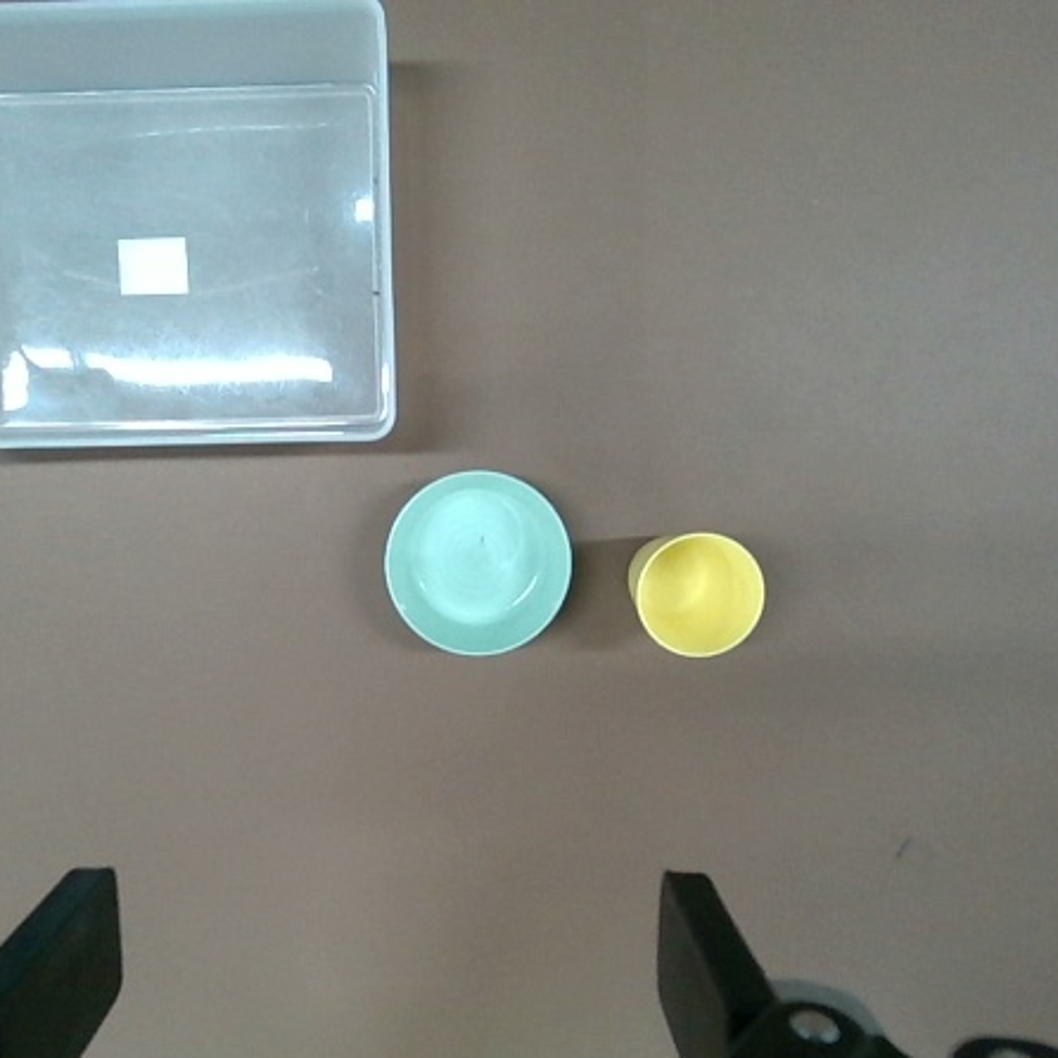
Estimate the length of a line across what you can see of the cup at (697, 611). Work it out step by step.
Real size ≈ 7.9 cm
Edges: (697, 534), (697, 655)
Apparent size = 655 - 534 = 121 px
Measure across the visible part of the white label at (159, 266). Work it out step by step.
Real size ≈ 4.4 cm
Edges: (118, 268), (185, 265)
Apparent size = √((185 - 118)² + (268 - 265)²) = 67 px
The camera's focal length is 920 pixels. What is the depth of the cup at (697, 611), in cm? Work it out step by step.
Distance = focal length · real size / apparent size = 920 · 7.9 / 121 = 60.1 cm
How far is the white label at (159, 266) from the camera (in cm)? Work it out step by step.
Distance = focal length · real size / apparent size = 920 · 4.4 / 67 = 60.4 cm
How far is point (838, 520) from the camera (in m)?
0.631
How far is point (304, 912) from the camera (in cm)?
67.2
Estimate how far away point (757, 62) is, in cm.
58.9
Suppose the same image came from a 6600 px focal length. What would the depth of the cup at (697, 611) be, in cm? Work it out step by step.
Distance = focal length · real size / apparent size = 6600 · 7.9 / 121 = 430.9 cm
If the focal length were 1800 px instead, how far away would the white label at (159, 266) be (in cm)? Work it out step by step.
Distance = focal length · real size / apparent size = 1800 · 4.4 / 67 = 118.2 cm
